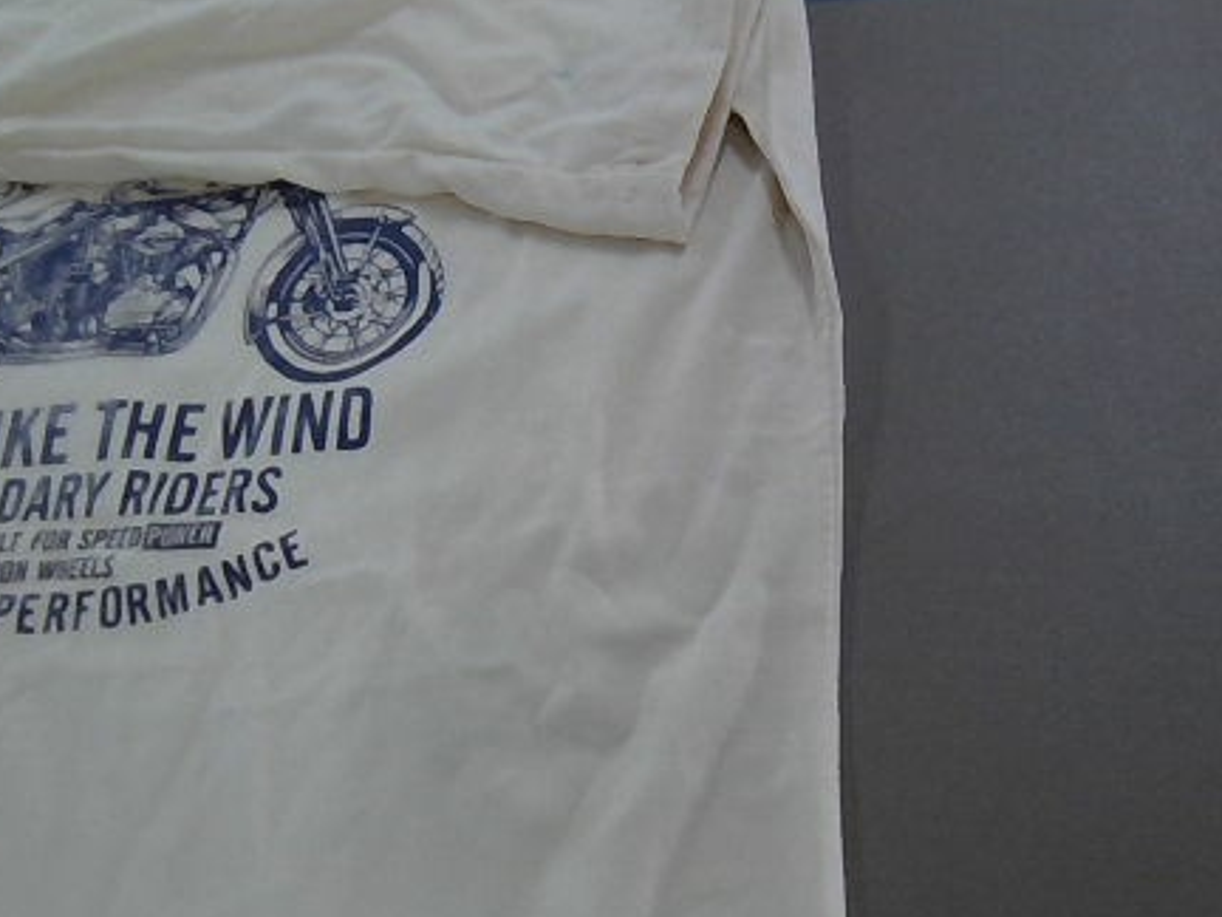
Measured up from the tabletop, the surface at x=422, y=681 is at 0.000 m.
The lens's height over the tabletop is 0.260 m.
